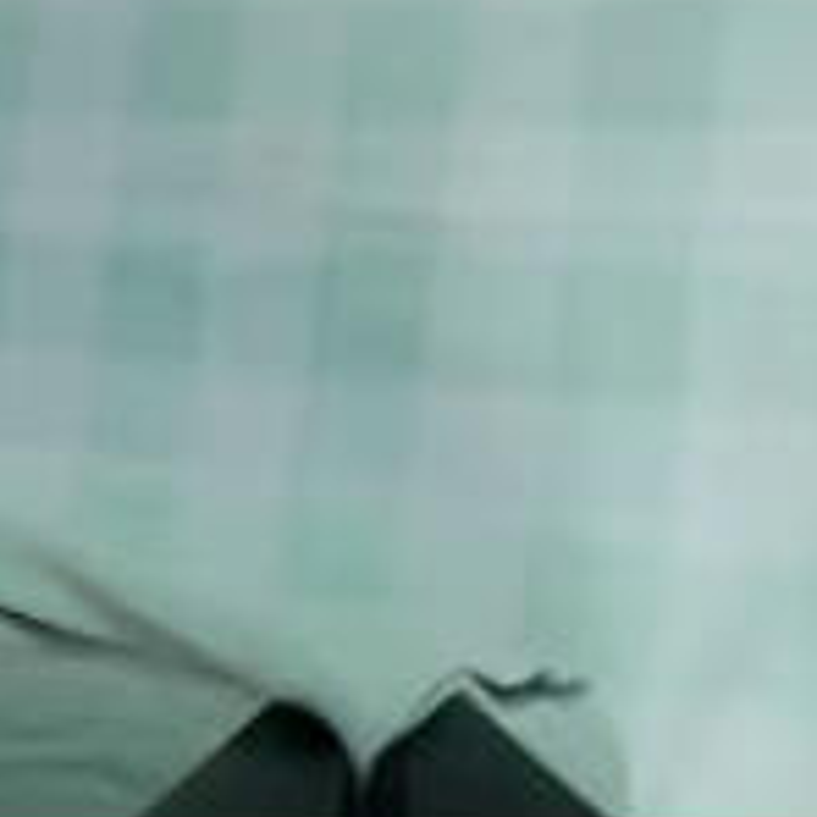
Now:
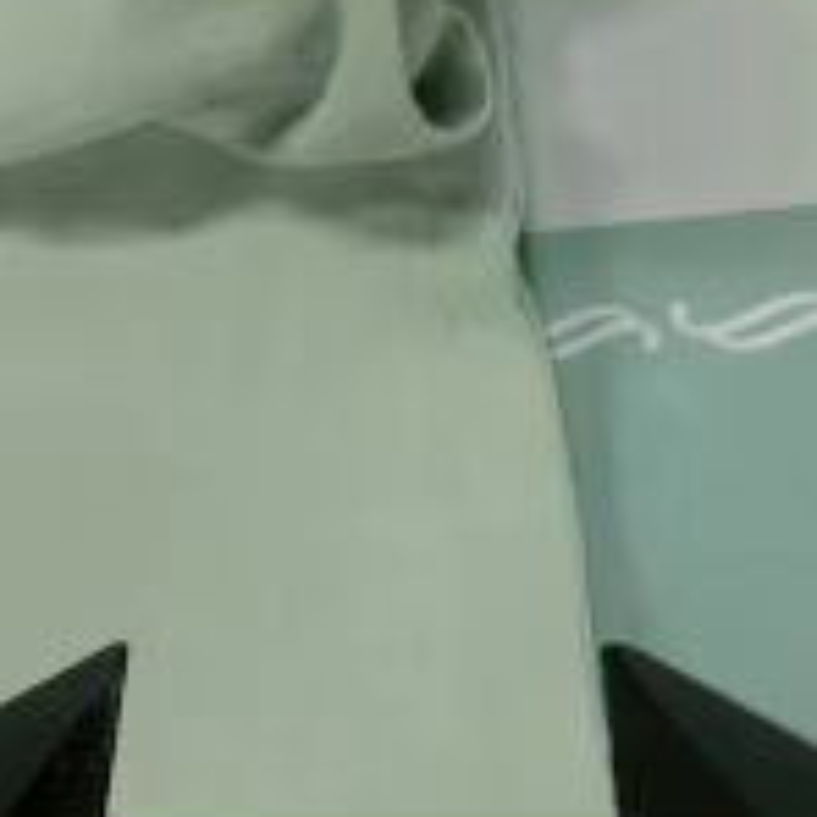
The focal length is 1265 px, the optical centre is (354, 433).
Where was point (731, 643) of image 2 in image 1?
out of view
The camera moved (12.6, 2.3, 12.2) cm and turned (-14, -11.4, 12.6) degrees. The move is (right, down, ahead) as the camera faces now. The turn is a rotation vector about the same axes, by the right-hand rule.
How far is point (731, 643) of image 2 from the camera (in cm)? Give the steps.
Match in image 1: out of view, so can't triangulate
Depth ≈ 23.7 cm
